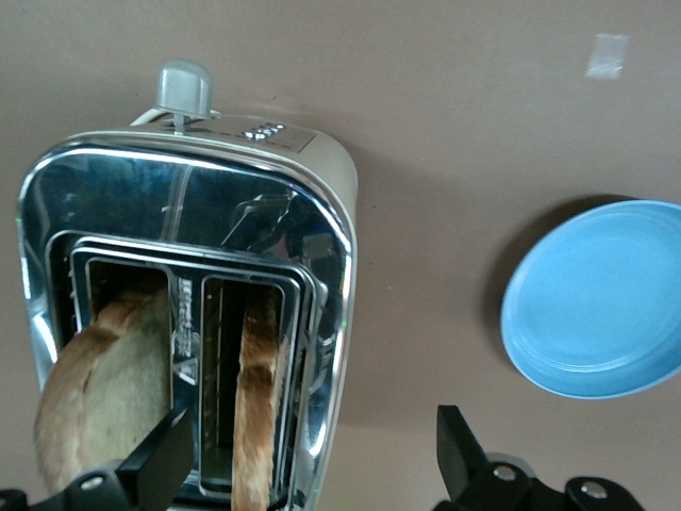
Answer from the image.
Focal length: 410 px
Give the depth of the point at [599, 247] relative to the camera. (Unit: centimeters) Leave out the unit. 36.1
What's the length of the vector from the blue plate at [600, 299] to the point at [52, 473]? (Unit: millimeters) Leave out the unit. 421
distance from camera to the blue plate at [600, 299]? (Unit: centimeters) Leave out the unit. 38.1
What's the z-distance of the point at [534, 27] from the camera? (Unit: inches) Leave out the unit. 11.9
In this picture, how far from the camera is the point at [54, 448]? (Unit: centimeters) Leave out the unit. 16.6
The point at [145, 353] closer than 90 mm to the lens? no
